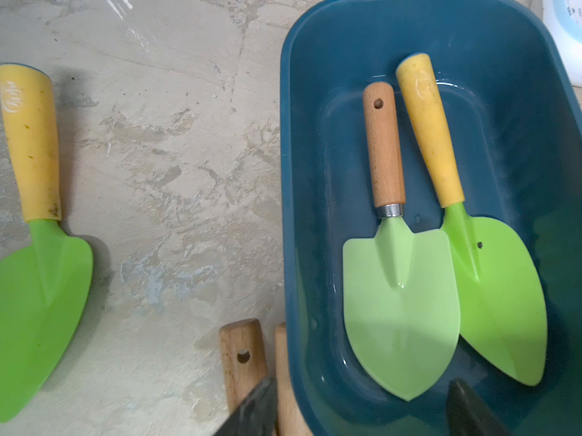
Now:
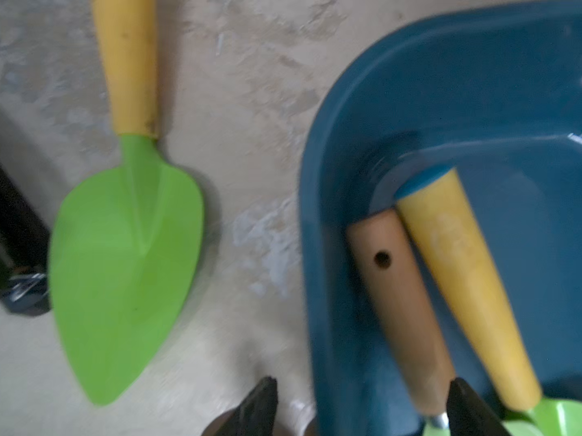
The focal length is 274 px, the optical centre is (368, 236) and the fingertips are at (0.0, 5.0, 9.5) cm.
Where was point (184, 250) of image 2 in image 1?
[79, 293]
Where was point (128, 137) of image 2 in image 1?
[35, 221]
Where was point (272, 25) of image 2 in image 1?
[146, 131]
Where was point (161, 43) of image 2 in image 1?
[63, 155]
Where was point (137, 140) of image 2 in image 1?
[43, 222]
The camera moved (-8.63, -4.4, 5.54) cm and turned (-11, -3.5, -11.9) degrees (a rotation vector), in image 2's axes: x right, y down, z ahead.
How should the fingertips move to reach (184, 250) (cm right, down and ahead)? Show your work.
In image 1: (79, 293)
Lens distortion: small
Corrected for the turn = (79, 293) rotated by (11, 3.5, 11.9) degrees = (112, 183)
Disparity in x = 112 - 184 = -72 px
Pixels from centre = 112 - 368 = -256 px
Depth = (focal length * move right - pixels from centre * move ahead) / disparity = (274 * (-8.63) - (-256) * 5.54) / (-72) = (-2364.62 - (-1418.24)) / (-72) = -946.38 / (-72) = 13.1 cm
Right of the camera = (x - centre x) * depth / focal length = (184 - 368) * 13.1 / 274 = -8.8 cm
Down from the camera = (y - centre y) * depth / focal length = (250 - 236) * 13.1 / 274 = 0.7 cm
Offset = (right, down, depth) - fingertips = (-8.8, 0.7, 13.1) - (0.0, 5.0, 9.5) = (-8.8, -4.3, 3.6) cm
Would closing now pinch that exact spot? no
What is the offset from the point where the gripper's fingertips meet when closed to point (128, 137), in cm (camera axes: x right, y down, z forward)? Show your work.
In image 1: (35, 221)
Lens distortion: small
Corrected for the turn = (35, 221) rotated by (11, 3.5, 11.9) degrees = (73, 104)
Disparity in x = 73 - 128 = -55 px
Pixels from centre = 73 - 368 = -295 px
Depth = (focal length * move right - pixels from centre * move ahead) / disparity = (274 * (-8.63) - (-295) * 5.54) / (-55) = (-2364.62 - (-1634.3)) / (-55) = -730.32 / (-55) = 13.3 cm
Right of the camera ~ -11.7 cm
Down from the camera ~ -4.5 cm
Offset = (right, down, depth) - fingertips = (-11.7, -4.5, 13.3) - (0.0, 5.0, 9.5) = (-11.7, -9.5, 3.8) cm
Would closing now pinch that exact spot? no
